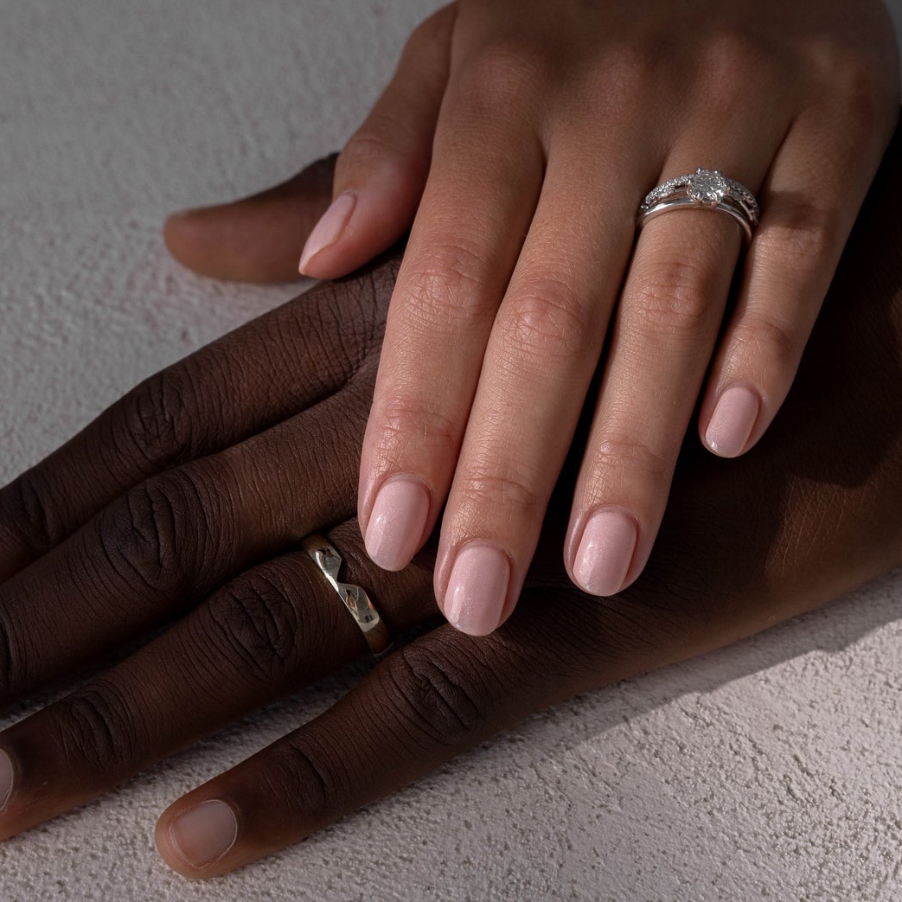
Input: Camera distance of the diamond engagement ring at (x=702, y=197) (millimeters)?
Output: Estimated at 349 millimeters.
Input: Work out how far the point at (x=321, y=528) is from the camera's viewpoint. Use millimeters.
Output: Around 360 millimeters.
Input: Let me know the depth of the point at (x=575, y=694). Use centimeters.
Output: 34.4 centimeters from the camera.
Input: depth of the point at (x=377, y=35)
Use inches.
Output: Depth: 17.9 inches.
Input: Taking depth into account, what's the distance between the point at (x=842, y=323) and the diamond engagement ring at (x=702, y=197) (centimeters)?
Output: Estimated: 3.7 centimeters.
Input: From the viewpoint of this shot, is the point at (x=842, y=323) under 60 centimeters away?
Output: Yep.
